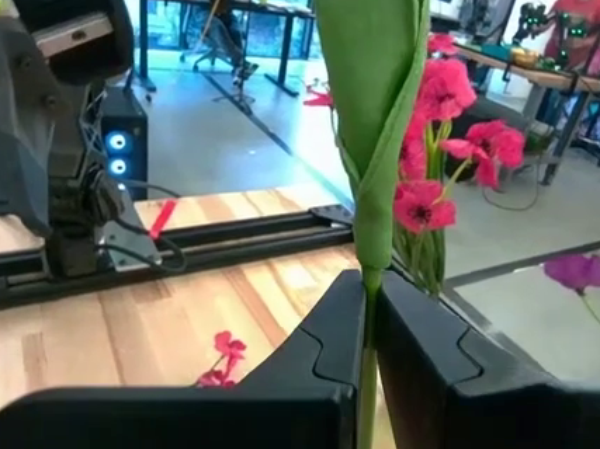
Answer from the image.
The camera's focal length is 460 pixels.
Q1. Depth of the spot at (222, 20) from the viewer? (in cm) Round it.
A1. ~389 centimetres.

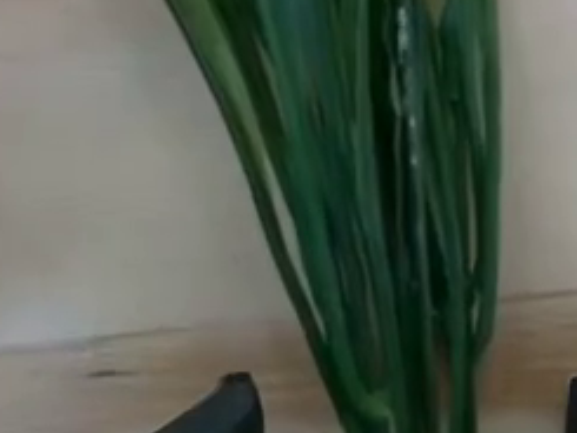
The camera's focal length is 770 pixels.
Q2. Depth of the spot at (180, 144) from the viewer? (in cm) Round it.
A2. ~12 centimetres.

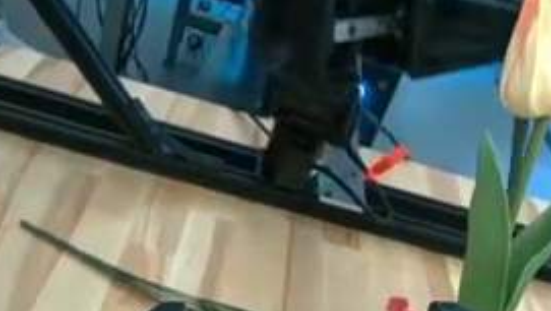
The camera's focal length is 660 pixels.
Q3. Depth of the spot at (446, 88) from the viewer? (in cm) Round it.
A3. ~362 centimetres.

